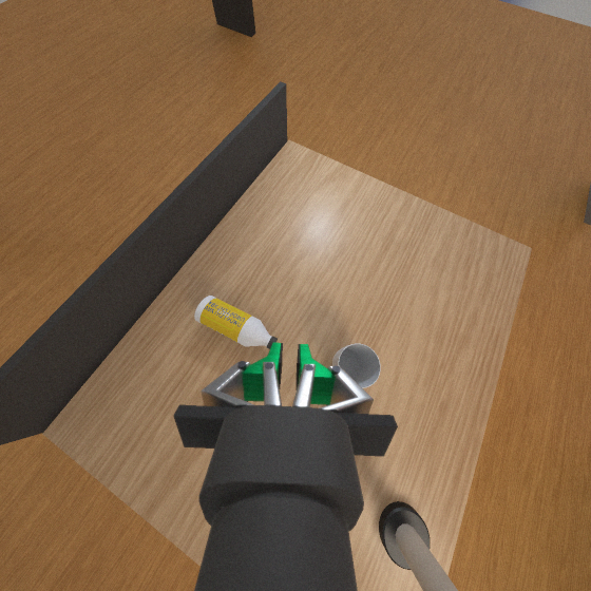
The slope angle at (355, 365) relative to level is 1 degree.
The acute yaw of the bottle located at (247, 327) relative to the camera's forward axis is 67 degrees.
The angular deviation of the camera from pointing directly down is 18 degrees.
